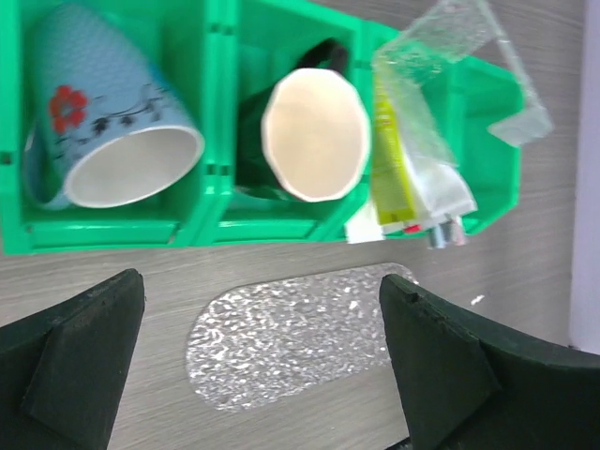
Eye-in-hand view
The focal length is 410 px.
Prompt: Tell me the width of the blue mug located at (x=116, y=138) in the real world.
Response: 84 mm.

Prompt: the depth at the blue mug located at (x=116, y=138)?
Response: 198 mm.

